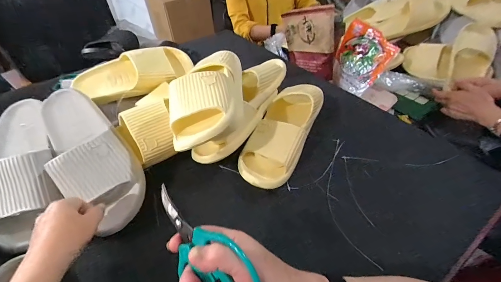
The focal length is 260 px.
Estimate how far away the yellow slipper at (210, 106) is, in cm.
44.3
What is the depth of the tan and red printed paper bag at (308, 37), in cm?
77.2
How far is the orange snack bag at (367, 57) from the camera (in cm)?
70.8
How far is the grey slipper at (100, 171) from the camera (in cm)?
42.6
